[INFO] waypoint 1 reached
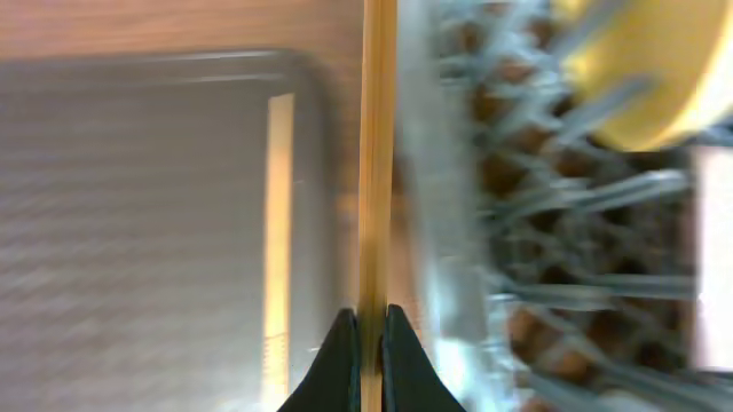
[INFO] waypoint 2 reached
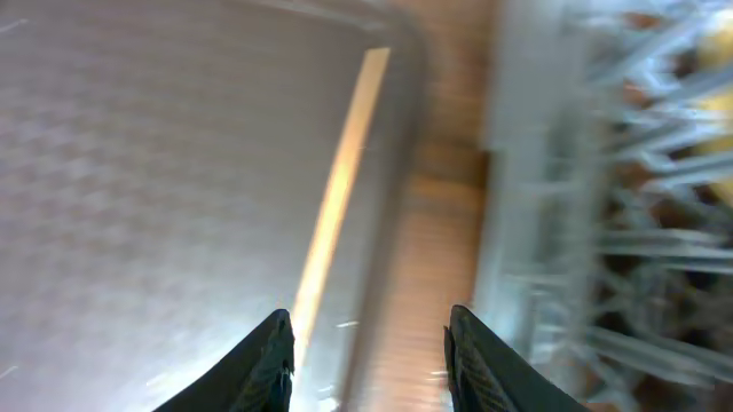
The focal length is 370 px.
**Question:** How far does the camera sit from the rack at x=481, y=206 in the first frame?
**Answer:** roughly 25.2 cm

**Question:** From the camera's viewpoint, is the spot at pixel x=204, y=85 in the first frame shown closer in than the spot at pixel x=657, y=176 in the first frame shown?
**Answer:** no

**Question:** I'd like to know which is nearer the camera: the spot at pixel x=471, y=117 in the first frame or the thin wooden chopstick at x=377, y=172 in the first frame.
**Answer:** the thin wooden chopstick at x=377, y=172 in the first frame

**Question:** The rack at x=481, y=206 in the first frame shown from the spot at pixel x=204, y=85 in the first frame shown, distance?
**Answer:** roughly 21.7 cm

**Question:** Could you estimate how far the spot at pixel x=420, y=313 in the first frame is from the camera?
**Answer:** roughly 25.1 cm

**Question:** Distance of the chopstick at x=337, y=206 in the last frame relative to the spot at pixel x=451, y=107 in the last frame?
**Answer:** roughly 10.2 cm

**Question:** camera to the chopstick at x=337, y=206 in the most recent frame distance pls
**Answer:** roughly 23.4 cm

